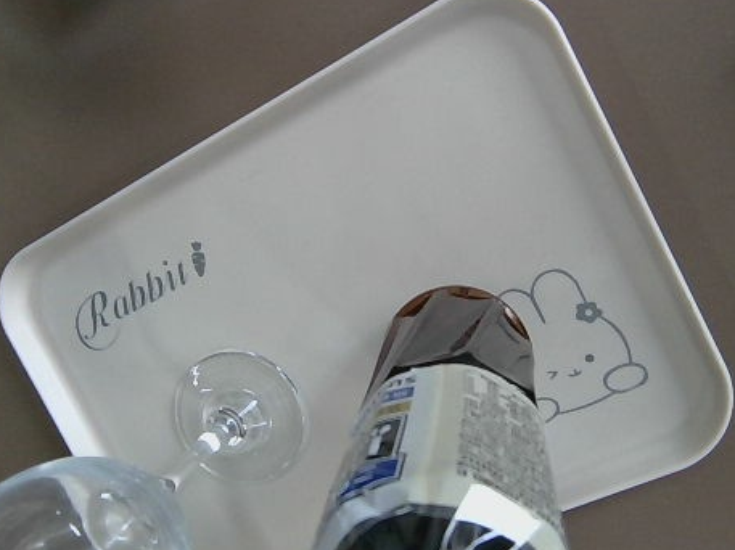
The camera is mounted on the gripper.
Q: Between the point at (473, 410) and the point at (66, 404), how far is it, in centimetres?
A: 28.6 cm or so.
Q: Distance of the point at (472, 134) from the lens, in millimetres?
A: It's 323 mm away.
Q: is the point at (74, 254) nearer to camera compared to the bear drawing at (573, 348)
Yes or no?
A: no
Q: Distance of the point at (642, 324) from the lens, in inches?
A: It's about 12.6 in away.
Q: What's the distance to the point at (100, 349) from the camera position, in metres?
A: It's roughly 0.389 m from the lens.
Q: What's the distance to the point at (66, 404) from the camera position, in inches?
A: I'd say 15.6 in.
